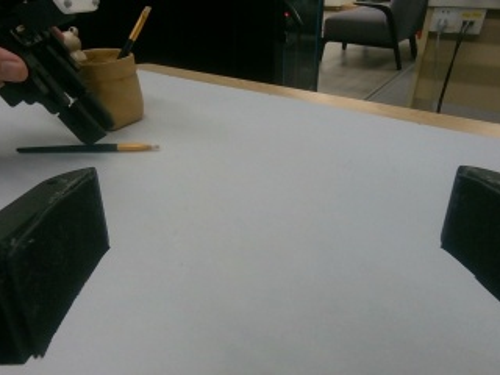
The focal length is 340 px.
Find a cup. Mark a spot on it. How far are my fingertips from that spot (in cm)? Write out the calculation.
Where the fingertips would meet: pixel (276, 213), depth: about 11.2 cm
Cup: pixel (110, 86), depth: about 37.1 cm
Ahead = object depth - fingertip depth = 37.1 - 11.2 = 25.9 cm
Right of the fingertips: about -16.1 cm
Down from the fingertips: about -12.0 cm
Straight-line distance = sqrt(ahead^2 + right^2 + down^2) = sqrt(25.9^2 + (-16.1)^2 + (-12.0)^2) = 32.8 cm
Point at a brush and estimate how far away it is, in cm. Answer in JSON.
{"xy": [86, 147], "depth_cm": 35.0}
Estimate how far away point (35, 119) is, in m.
0.435
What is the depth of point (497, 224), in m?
0.076
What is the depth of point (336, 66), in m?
3.319
